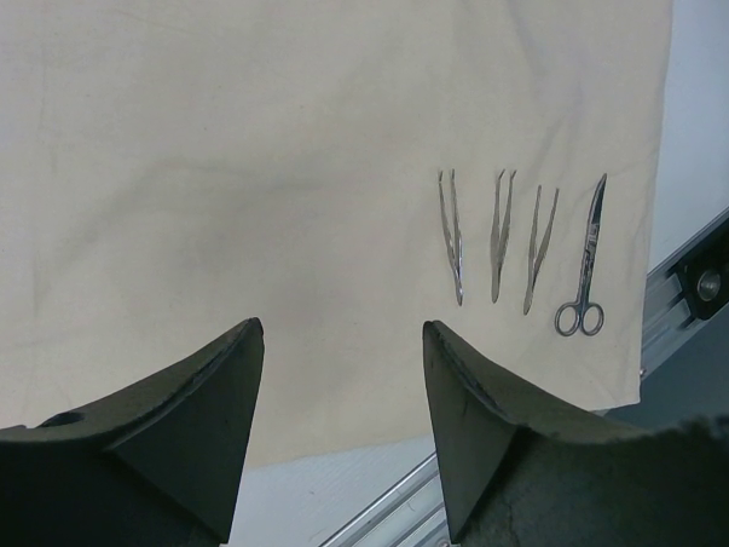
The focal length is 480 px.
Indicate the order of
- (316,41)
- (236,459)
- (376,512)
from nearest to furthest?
(236,459) → (316,41) → (376,512)

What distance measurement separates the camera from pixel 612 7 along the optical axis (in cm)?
36.8

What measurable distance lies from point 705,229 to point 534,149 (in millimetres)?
213

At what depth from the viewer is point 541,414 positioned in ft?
0.249

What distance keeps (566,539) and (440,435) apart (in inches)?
2.57

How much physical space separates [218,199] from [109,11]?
0.383 feet

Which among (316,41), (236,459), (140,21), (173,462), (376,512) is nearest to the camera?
(173,462)

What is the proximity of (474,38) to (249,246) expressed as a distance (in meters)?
0.213

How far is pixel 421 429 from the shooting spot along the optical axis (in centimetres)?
36.9

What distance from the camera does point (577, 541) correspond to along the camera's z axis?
53mm

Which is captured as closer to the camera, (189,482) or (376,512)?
(189,482)

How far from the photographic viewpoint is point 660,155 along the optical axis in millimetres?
410

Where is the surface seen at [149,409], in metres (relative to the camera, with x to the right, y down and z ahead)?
(-0.036, 0.023, 0.078)

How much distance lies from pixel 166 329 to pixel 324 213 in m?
0.125

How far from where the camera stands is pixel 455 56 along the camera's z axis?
33.1 cm

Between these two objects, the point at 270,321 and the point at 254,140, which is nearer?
the point at 254,140

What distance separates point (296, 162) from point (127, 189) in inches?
4.04

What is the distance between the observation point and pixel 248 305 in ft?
1.021

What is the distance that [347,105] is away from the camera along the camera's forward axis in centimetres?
31.2

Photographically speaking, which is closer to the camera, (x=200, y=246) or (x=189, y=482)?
(x=189, y=482)

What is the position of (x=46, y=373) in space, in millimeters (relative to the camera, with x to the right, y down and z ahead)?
(-189, 59, 277)

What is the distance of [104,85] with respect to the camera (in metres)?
0.265

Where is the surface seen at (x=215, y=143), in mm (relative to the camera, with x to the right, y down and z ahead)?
(-91, -79, 289)
